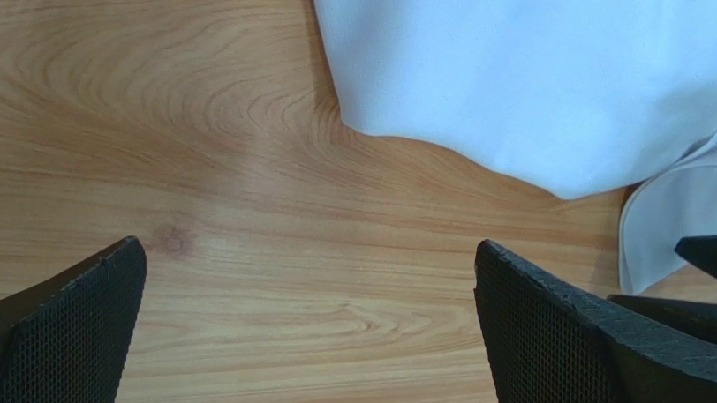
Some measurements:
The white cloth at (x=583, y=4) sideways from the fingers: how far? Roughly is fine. 10 centimetres right.
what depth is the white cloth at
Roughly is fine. About 22 centimetres.
